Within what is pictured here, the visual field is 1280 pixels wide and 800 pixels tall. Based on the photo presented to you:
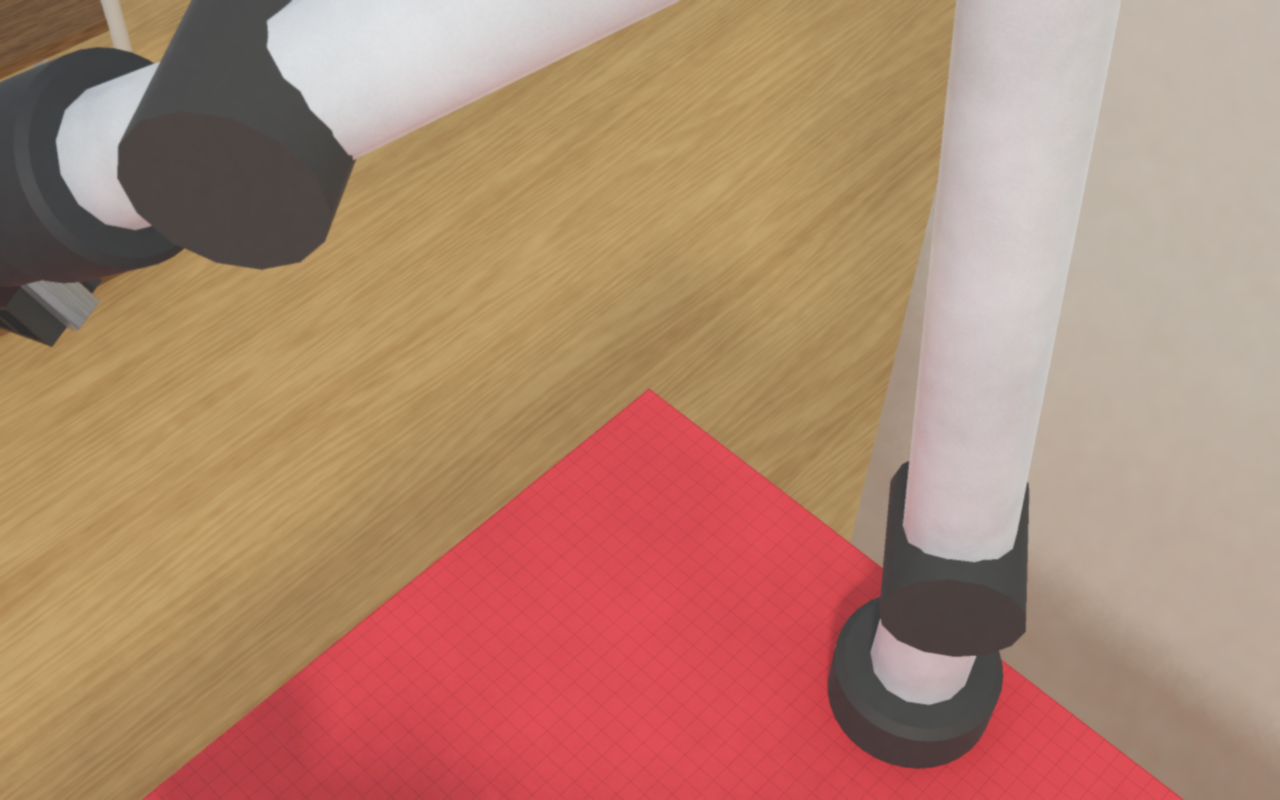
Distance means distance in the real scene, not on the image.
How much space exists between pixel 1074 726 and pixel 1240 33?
0.349m

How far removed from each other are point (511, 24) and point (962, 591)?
12.51 inches

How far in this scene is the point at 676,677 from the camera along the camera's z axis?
2.548 ft

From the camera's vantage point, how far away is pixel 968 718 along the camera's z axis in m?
0.730

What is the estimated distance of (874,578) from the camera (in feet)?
2.667

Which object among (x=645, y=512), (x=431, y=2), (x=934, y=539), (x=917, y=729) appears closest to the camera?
(x=431, y=2)

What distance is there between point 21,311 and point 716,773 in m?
0.355

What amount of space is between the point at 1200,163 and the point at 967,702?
340 mm

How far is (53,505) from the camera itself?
1702 millimetres

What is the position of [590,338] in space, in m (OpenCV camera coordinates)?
(-0.054, -0.068, 1.858)

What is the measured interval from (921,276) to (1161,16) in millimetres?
292

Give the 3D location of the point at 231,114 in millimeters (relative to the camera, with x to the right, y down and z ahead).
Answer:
(-101, -71, 418)

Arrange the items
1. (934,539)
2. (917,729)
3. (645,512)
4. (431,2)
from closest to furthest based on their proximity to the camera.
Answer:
(431,2)
(934,539)
(917,729)
(645,512)

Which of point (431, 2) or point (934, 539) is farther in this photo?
point (934, 539)

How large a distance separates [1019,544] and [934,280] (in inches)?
6.27

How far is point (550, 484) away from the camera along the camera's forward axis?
0.840 m

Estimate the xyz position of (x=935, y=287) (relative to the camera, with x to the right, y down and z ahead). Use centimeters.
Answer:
(9.5, -3.6, 54.4)

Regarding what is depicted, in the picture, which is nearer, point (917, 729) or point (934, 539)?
point (934, 539)

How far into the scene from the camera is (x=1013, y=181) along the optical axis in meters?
0.487

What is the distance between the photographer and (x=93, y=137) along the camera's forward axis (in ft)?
1.562

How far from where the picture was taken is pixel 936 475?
1.997ft

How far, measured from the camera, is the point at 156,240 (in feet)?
1.679

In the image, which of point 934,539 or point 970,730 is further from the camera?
point 970,730
